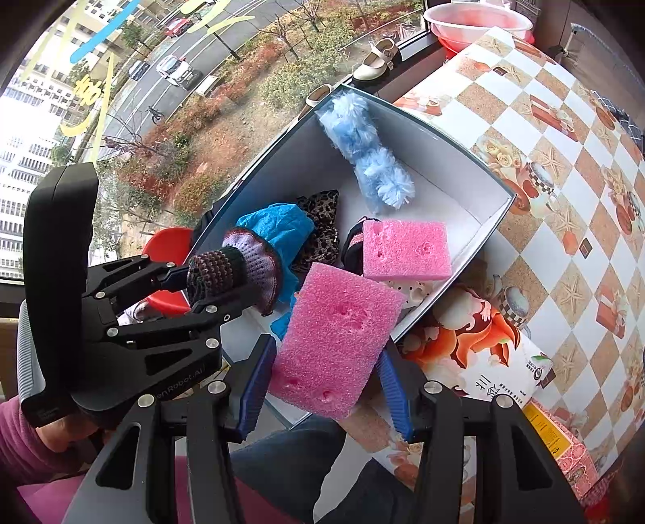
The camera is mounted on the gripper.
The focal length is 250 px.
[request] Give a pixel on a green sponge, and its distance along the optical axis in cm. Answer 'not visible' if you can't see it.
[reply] not visible
[request] Find a pink sponge and give the pixel. Answer 'not visible' if you can't see it.
[reply] [339, 339]
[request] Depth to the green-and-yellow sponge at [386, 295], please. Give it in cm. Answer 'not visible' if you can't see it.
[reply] not visible
